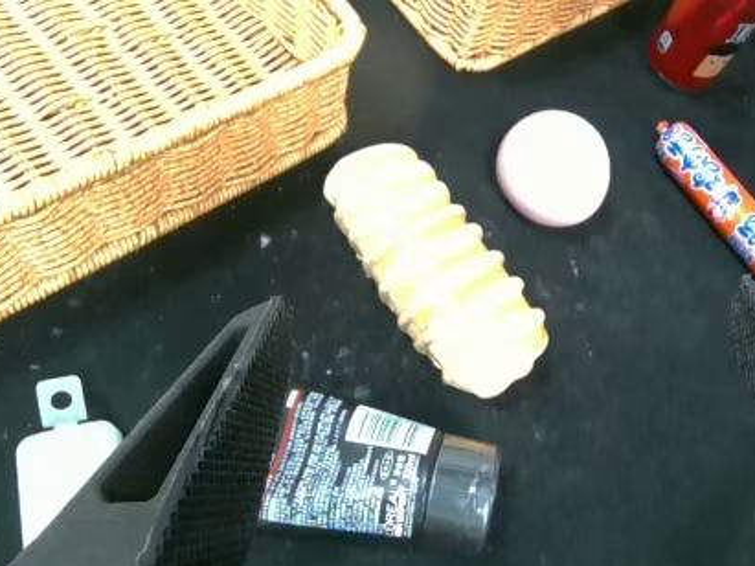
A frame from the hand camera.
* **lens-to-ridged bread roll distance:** 29 centimeters
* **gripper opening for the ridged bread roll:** 6 centimeters
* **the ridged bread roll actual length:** 14 centimeters
